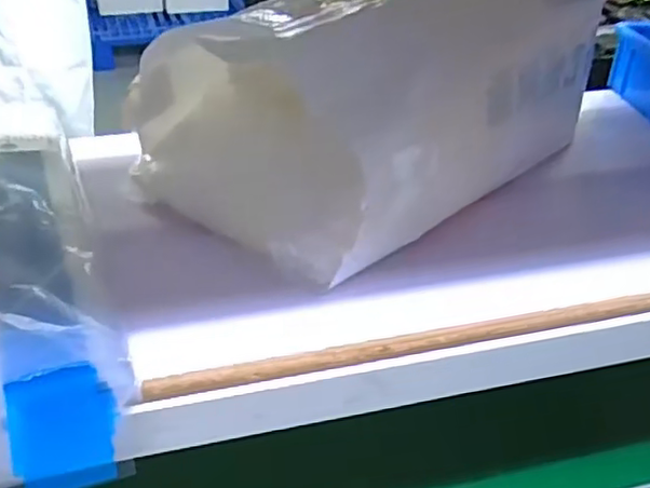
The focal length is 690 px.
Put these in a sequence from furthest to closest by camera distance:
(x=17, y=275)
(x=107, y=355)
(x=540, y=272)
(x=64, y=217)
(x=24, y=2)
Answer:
(x=24, y=2) > (x=540, y=272) > (x=64, y=217) > (x=17, y=275) > (x=107, y=355)

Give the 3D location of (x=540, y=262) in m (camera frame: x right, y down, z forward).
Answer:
(0.176, 0.016, 0.580)

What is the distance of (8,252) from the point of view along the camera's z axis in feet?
1.36

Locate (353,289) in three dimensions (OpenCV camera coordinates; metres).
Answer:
(0.018, 0.029, 0.438)

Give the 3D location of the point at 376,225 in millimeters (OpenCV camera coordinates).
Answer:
(31, -11, 422)

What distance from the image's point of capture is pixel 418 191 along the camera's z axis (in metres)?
0.44

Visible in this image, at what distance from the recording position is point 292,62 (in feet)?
1.36

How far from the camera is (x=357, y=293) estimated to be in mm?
440

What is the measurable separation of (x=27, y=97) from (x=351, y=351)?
3.330 ft

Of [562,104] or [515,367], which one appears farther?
[562,104]

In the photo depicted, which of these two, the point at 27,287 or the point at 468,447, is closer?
the point at 27,287

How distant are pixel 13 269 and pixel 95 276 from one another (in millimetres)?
48

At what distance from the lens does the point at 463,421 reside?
0.65 metres

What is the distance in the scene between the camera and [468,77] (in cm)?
44.2

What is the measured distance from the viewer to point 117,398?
0.35 meters

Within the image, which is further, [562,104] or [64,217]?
[562,104]

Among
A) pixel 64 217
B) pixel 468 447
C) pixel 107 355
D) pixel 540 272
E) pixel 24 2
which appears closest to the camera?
pixel 107 355

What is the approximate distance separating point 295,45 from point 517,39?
164mm

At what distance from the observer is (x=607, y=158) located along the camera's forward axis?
62.6 centimetres

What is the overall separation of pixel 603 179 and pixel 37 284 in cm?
47.0

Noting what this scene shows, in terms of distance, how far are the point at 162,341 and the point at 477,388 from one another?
0.658 ft

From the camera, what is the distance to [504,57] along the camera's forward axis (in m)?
0.47
